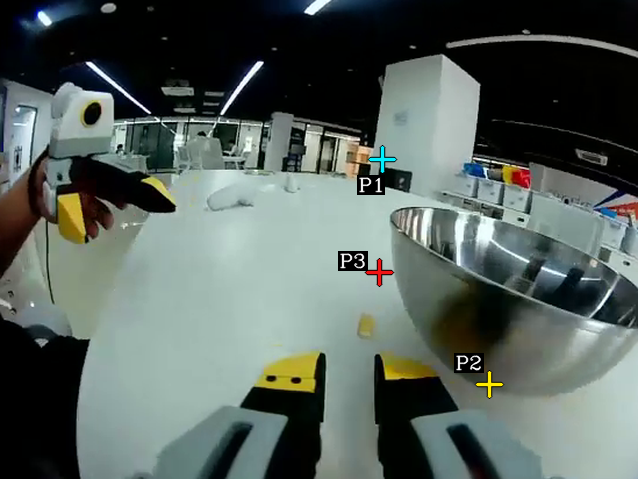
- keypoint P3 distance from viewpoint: 1 ft
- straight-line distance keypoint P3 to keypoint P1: 11 ft
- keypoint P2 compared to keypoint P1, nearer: keypoint P2
